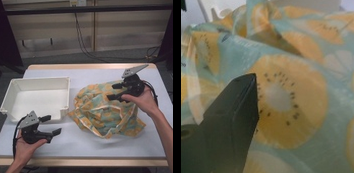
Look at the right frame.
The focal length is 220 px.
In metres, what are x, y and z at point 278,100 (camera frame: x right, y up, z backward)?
(0.005, -0.006, -0.101)

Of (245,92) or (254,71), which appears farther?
(254,71)

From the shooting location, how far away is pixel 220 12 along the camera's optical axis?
261 mm

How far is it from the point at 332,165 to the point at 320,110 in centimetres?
2.3

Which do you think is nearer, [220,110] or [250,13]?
[220,110]

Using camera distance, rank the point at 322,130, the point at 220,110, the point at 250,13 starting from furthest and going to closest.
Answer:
the point at 250,13, the point at 322,130, the point at 220,110

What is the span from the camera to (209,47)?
15.1 centimetres

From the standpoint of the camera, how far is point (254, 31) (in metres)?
0.15

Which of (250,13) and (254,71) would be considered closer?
(254,71)

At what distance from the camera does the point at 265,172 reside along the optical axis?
0.10m

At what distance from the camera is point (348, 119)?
0.287 feet

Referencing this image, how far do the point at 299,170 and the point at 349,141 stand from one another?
2.6 centimetres

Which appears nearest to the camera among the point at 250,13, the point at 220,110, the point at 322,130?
the point at 220,110

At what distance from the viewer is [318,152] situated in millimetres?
94

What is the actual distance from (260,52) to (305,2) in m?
0.21

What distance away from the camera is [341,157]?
0.09 meters

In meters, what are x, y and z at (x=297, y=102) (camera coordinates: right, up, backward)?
(0.014, -0.007, -0.099)

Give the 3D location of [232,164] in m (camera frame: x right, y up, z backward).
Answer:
(-0.011, -0.024, -0.073)

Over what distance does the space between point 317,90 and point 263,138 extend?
31mm

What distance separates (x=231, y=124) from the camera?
6.8cm

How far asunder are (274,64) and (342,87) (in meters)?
0.03

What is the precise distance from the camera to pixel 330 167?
0.299 feet

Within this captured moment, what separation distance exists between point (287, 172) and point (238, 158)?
3.4 cm
